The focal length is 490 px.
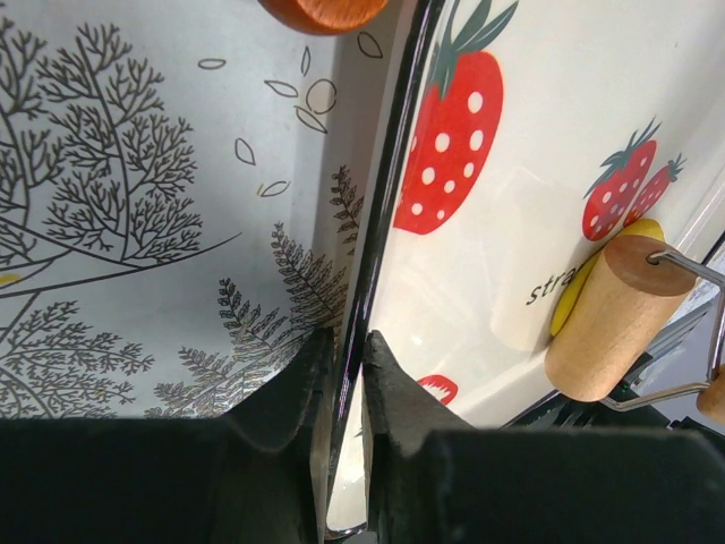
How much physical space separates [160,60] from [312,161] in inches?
1.52

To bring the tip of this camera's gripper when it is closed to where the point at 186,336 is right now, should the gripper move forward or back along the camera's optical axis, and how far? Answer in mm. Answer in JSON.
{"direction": "back", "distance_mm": 35}

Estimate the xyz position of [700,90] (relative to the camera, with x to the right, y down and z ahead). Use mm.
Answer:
(145, -78, 211)

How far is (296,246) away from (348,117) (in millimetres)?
33

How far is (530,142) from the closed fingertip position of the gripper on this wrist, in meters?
0.084

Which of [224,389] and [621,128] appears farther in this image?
[621,128]

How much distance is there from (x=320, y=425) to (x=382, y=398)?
0.059 ft

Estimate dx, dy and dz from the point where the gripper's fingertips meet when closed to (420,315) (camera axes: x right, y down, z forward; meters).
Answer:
(0.026, -0.005, 0.027)

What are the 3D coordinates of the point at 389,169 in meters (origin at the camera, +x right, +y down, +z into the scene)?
(0.006, -0.025, 0.119)

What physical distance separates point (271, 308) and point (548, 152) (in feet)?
0.343

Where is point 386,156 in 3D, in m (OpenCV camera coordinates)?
(0.006, -0.028, 0.117)

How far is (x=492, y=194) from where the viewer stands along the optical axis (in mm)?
156

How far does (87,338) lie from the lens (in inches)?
3.86

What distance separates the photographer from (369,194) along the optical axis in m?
0.124

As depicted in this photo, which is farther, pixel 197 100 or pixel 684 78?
pixel 684 78

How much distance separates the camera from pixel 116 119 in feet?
0.253

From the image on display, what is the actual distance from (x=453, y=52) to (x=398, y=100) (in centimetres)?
1.6

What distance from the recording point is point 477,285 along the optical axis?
0.620 feet

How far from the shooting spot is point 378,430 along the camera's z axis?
0.076m

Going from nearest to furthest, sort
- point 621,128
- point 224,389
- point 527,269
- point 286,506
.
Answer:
1. point 286,506
2. point 224,389
3. point 621,128
4. point 527,269

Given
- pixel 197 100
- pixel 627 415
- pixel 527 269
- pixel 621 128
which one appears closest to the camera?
pixel 197 100

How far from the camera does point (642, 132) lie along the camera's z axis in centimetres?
19.9

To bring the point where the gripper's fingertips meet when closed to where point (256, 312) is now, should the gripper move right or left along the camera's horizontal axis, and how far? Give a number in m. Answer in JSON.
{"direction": "left", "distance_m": 0.022}

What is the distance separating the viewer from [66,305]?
3.57 inches

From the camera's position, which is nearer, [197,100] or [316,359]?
[197,100]

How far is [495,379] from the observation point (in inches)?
10.70
